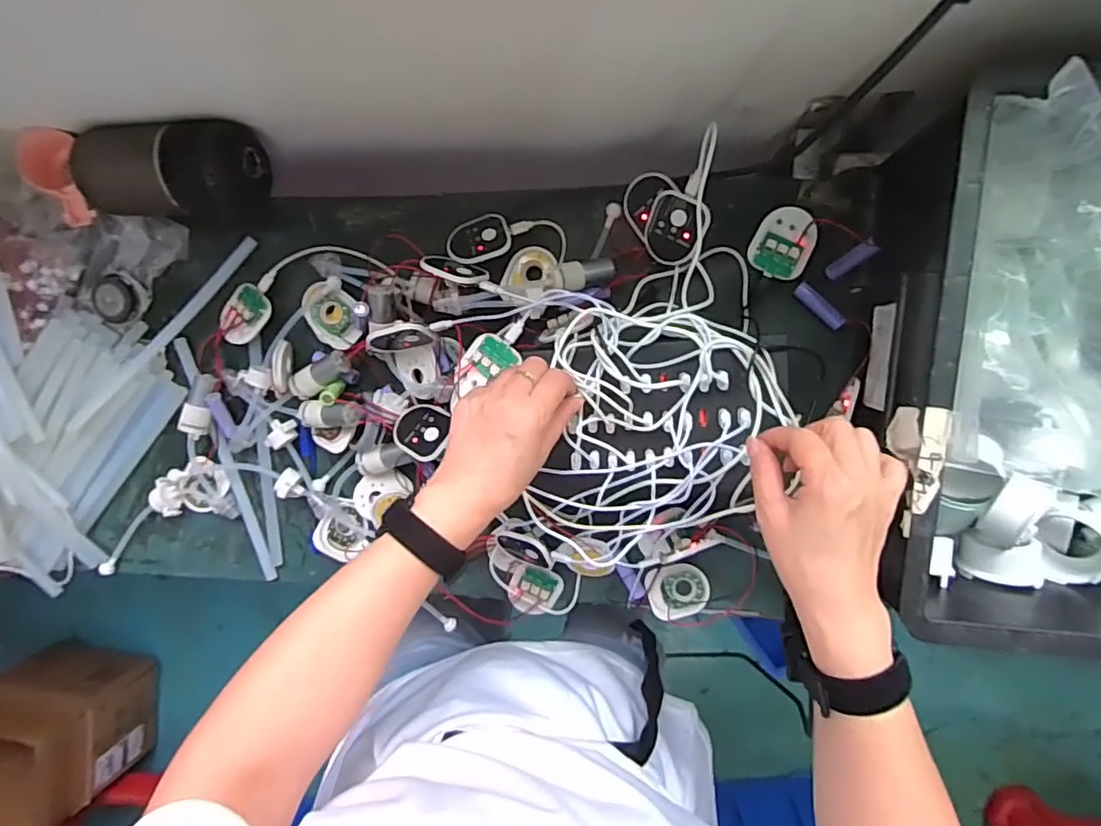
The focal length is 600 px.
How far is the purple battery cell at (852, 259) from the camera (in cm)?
49.6
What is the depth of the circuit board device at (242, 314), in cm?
58.8
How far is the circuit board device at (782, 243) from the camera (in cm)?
51.3
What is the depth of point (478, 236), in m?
0.54
